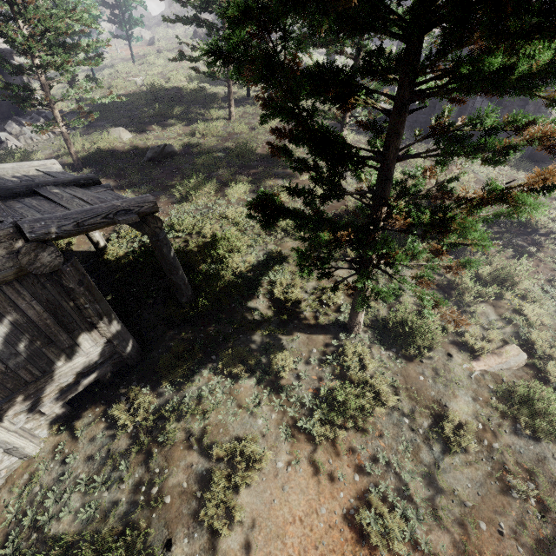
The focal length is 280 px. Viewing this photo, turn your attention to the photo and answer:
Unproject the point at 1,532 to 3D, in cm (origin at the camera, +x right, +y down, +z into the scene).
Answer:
(-493, 455, 496)

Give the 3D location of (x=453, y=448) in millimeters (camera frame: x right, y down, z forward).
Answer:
(3540, 3435, 5594)

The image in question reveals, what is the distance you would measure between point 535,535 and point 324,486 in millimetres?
3574

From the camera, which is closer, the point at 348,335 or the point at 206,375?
the point at 206,375

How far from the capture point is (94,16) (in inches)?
913

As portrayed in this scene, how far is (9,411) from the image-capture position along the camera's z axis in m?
5.16

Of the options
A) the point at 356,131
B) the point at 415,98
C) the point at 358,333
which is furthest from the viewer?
the point at 356,131

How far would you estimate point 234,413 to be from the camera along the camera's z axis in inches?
237

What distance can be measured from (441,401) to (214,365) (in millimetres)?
5381

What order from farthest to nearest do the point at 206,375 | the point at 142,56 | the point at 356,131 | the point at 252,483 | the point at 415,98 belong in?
1. the point at 142,56
2. the point at 356,131
3. the point at 206,375
4. the point at 252,483
5. the point at 415,98

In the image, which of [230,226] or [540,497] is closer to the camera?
[540,497]

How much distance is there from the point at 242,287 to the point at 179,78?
94.8 feet

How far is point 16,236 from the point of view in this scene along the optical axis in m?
4.41

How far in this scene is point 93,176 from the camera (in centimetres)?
701

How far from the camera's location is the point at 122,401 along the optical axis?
630cm

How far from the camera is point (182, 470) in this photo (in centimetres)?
525

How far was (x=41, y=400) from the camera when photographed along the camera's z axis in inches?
220

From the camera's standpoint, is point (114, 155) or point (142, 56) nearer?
point (114, 155)

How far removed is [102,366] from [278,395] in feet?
13.5

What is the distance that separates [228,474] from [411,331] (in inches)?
222

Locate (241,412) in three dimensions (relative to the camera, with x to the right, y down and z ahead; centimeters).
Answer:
(-79, 292, 605)

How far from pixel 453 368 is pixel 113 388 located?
827cm

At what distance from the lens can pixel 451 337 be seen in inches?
301
